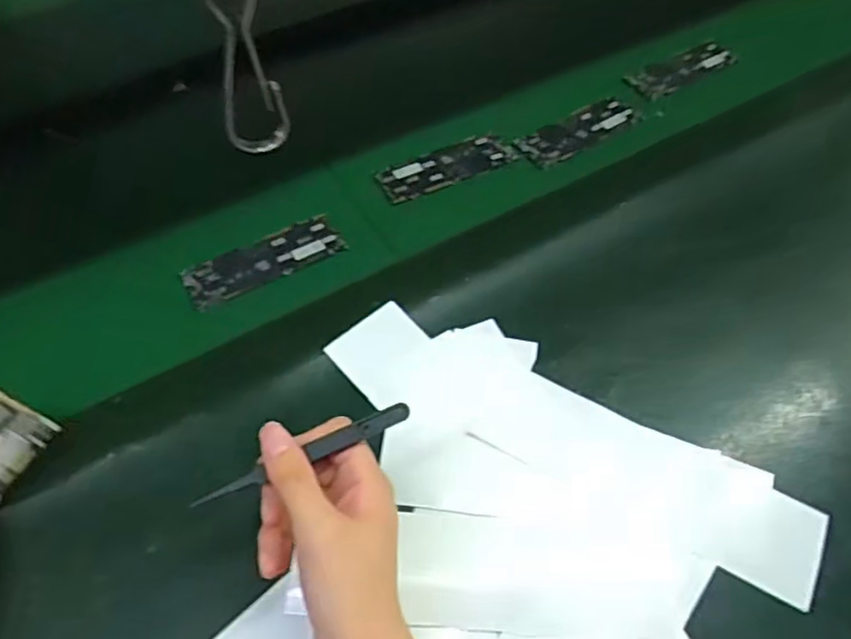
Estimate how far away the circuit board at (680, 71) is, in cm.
64.7
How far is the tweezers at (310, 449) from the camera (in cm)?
32.2
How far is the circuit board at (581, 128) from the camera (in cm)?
59.7
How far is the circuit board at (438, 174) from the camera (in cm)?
56.9
